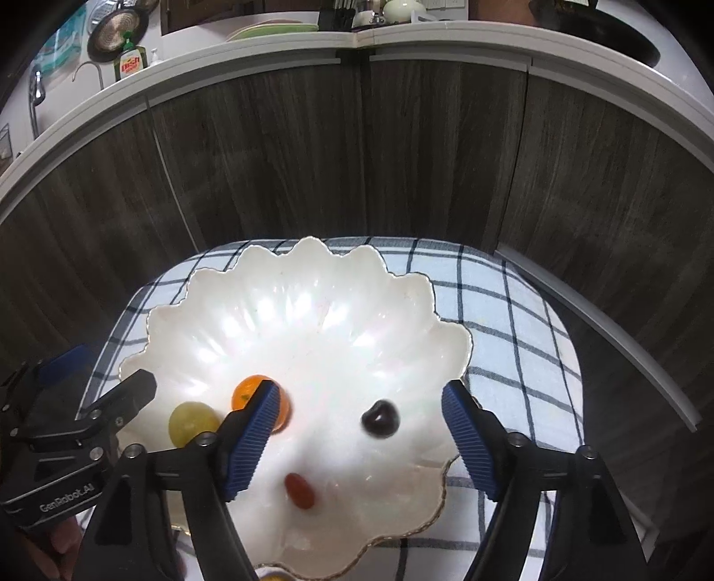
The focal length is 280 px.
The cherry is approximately 29 millimeters in width.
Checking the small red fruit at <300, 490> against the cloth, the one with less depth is the small red fruit.
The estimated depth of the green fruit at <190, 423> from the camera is 163 millimeters.
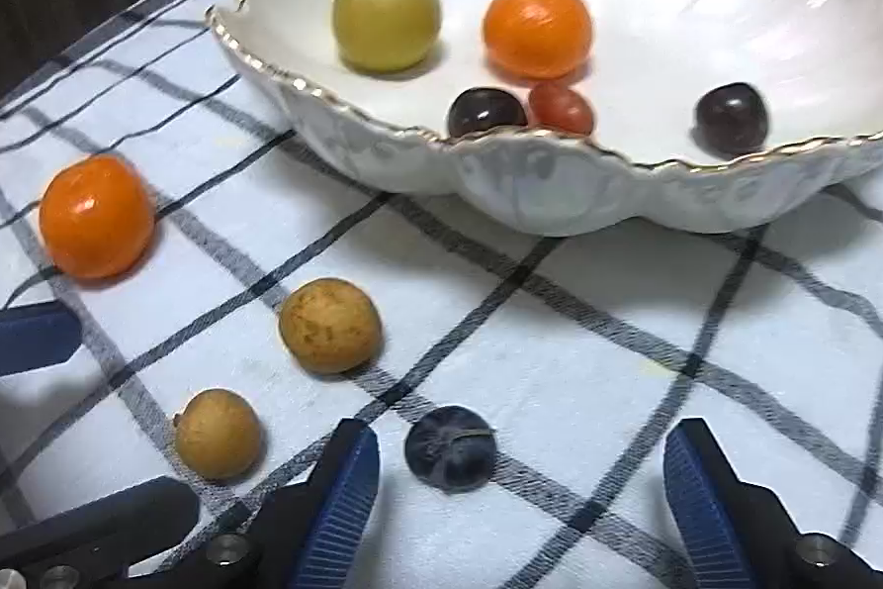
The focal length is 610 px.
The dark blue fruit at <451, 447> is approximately 22 millimeters in width.
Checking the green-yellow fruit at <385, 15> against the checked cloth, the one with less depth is the checked cloth.
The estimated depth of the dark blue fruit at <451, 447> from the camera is 135 millimeters.
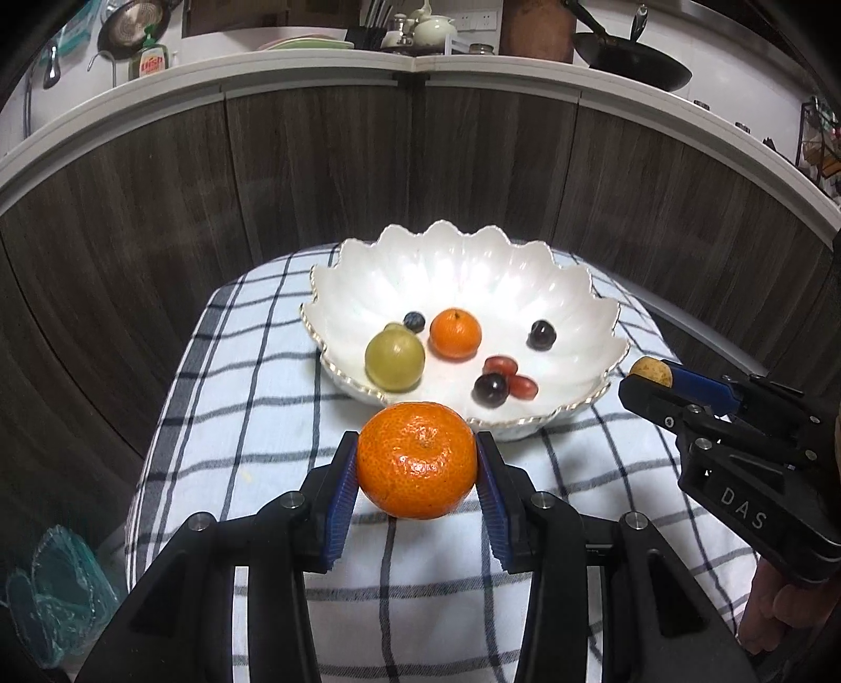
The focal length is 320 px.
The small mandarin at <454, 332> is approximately 46 millimeters in width.
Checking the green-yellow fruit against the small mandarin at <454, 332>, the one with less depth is the green-yellow fruit.
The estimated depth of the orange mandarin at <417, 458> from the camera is 98 millimeters.
